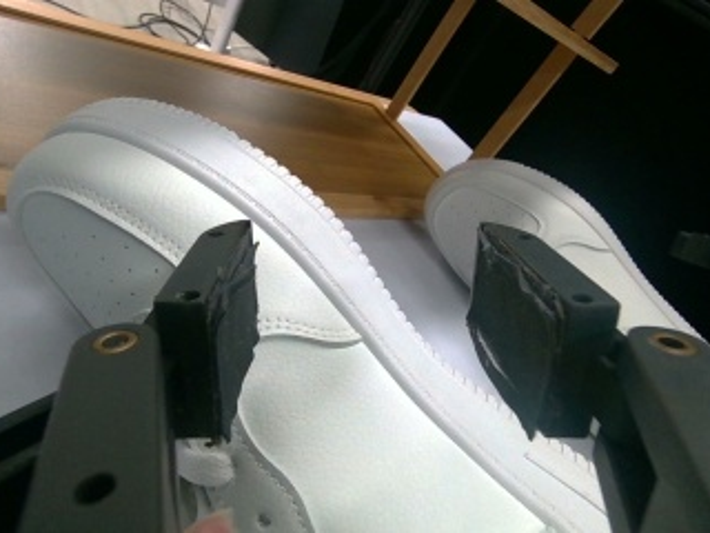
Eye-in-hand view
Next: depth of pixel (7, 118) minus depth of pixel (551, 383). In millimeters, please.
180 millimetres
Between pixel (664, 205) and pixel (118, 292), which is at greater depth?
pixel (664, 205)
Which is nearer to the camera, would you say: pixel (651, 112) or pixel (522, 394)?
pixel (522, 394)
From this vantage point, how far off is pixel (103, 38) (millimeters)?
380 millimetres
